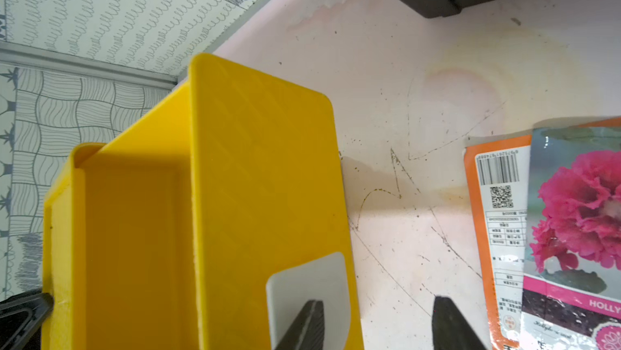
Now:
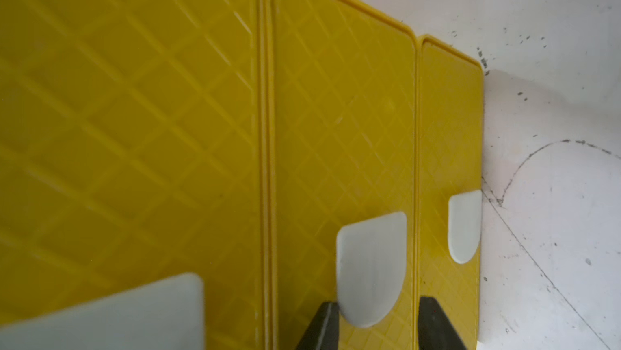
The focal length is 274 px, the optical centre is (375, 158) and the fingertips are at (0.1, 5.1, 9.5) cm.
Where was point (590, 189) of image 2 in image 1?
[387, 212]
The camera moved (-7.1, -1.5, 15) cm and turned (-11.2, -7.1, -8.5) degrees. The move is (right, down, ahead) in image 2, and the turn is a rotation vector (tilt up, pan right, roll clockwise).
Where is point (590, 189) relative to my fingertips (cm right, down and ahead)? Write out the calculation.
Same point in image 1: (387, 212)
Lens distortion: small
Corrected for the turn = (387, 212) rotated by (11.2, 7.1, 8.5) degrees = (417, 162)
Disparity in x = 417 − 590 = -173 px
Pixels from centre = 417 − 375 = 42 px
Depth = (focal length × move right − pixels from centre × move ahead) / disparity = (274 × (-7.1) − 42 × 15) / (-173) = (-1945.4 − 630) / (-173) = -2575.4 / (-173) = 14.9 cm
Right of the camera = (x − centre x) × depth / focal length = (590 − 375) × 14.9 / 274 = 11.7 cm
Down from the camera = (y − centre y) × depth / focal length = (189 − 158) × 14.9 / 274 = 1.7 cm
Offset = (right, down, depth) − fingertips = (11.7, 1.7, 14.9) − (0.1, 5.1, 9.5) = (11.6, -3.4, 5.4) cm
Between the fingers? no
